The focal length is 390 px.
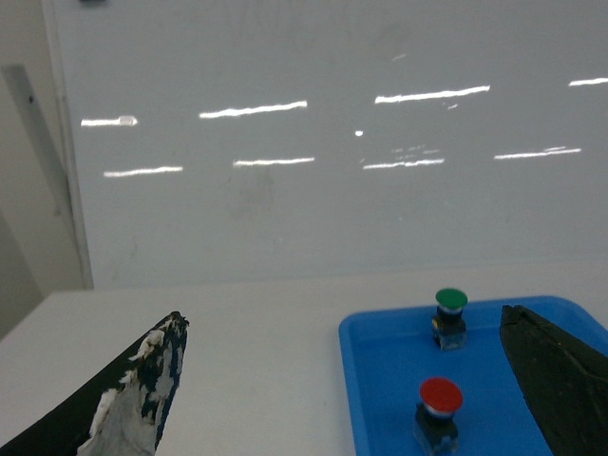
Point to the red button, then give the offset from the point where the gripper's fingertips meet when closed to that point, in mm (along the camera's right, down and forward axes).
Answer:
(441, 394), offset (109, 120, 246)

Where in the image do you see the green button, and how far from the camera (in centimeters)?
[450, 300], 46.4 centimeters

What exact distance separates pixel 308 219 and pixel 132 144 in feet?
1.082

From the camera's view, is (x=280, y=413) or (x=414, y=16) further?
(x=414, y=16)

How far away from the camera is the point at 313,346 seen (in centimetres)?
51.9

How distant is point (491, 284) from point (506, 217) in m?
0.133

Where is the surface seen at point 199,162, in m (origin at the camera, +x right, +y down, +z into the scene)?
(-0.194, -0.129, 0.663)

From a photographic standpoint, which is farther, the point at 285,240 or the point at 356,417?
the point at 285,240

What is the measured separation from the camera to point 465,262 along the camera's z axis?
0.680m

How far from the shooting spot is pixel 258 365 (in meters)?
0.499

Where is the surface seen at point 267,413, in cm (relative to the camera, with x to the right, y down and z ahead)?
(-4.9, 20.0, 43.2)

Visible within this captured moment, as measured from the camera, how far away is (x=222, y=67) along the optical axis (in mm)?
632

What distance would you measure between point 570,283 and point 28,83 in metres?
0.948

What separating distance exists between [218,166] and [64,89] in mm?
290

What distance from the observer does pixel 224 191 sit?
2.202 ft

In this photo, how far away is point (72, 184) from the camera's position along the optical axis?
2.232 ft

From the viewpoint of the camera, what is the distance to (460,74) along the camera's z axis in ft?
2.023

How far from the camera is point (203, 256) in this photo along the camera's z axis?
698mm

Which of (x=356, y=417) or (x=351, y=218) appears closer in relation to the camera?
(x=356, y=417)
